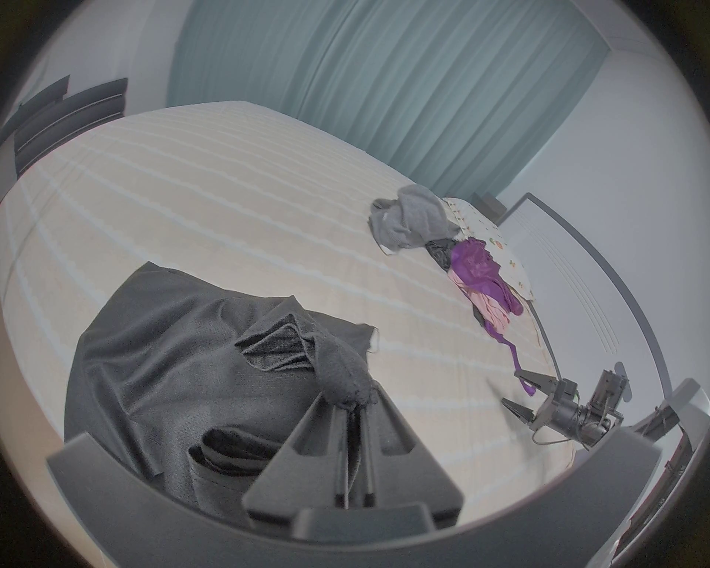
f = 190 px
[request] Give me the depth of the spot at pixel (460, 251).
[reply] around 19.0 in
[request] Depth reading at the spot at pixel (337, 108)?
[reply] around 41.7 in
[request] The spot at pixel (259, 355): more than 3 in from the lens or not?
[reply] yes
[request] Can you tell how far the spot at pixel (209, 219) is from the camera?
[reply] around 9.4 in
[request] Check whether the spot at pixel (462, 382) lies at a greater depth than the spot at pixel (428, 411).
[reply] yes
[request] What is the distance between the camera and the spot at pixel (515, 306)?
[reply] around 17.3 in
